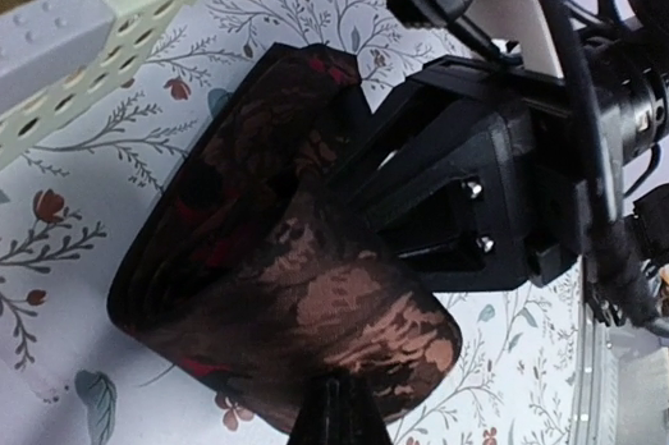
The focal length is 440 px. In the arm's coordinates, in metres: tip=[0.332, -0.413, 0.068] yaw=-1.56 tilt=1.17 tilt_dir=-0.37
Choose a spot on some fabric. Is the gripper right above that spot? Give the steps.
Fabric: pixel (253, 281)
Spot straight below the gripper: (220, 399)
Gap right in the picture: about -0.027 m, after correcting for the viewing angle (in raw pixels, the point is right of the landing spot)
Gap up in the picture: about 0.021 m
Picture right, in the arm's axes = (cos(yaw), sin(yaw)) = (cos(-1.56), sin(-1.56)) = (0.011, -1.000)
Picture up, in the arm's axes = (-sin(yaw), cos(yaw)) = (1.000, 0.011)
Move = gap right * picture right + gap up * picture up = -0.027 * (0.011, -1.000) + 0.021 * (1.000, 0.011) = (0.021, 0.027) m
Target = tip + move = (0.332, -0.413) + (0.021, 0.027) = (0.353, -0.386) m
Distance to move = sqrt(0.021^2 + 0.027^2) = 0.034 m
Lined up (within 0.02 m)? 0.034 >= 0.02, so no
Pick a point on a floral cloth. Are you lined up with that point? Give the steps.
Floral cloth: pixel (49, 397)
Spot straight below the gripper: (220, 399)
Gap right in the picture: about -0.058 m
Gap up in the picture: about -0.009 m
Picture right, in the arm's axes = (cos(yaw), sin(yaw)) = (cos(-1.56), sin(-1.56)) = (0.011, -1.000)
Picture up, in the arm's axes = (-sin(yaw), cos(yaw)) = (1.000, 0.011)
Move = gap right * picture right + gap up * picture up = -0.058 * (0.011, -1.000) + (-0.009) * (1.000, 0.011) = (-0.010, 0.058) m
Target = tip + move = (0.332, -0.413) + (-0.010, 0.058) = (0.322, -0.355) m
Distance to move = sqrt((-0.010)^2 + 0.058^2) = 0.059 m
Lined up (within 0.02 m)? 0.059 >= 0.02, so no
